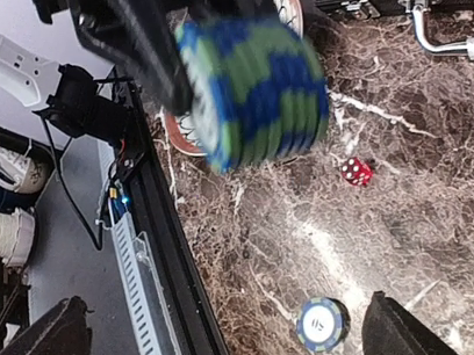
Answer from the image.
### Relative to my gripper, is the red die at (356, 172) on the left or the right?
right

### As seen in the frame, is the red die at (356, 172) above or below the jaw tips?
above

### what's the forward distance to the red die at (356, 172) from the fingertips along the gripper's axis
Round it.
~7 inches

